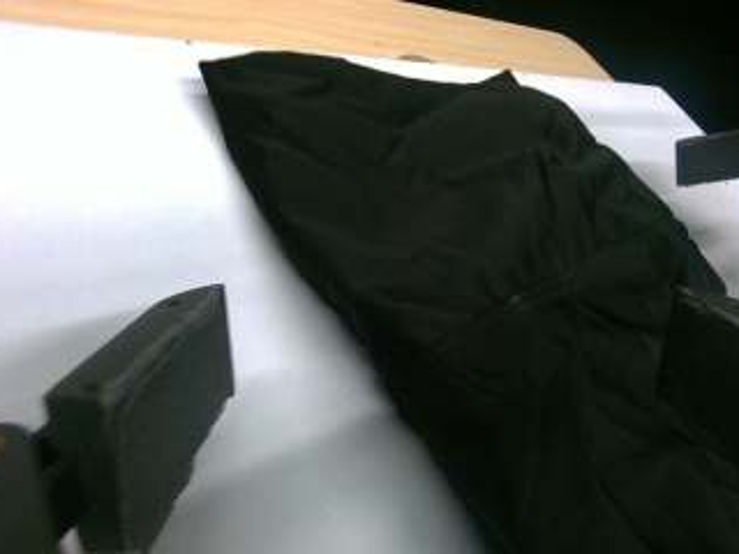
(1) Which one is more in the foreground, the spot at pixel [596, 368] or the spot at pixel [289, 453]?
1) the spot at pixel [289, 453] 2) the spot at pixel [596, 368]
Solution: 1
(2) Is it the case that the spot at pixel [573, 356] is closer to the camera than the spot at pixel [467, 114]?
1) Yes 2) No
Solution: 1
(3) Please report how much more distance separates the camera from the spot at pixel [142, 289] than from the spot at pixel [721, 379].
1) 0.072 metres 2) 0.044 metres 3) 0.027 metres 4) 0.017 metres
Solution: 2
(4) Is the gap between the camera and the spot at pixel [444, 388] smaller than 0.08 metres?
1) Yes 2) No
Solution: 2
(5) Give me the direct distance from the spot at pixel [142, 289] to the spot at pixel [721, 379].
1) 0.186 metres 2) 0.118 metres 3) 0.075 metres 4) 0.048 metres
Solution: 2
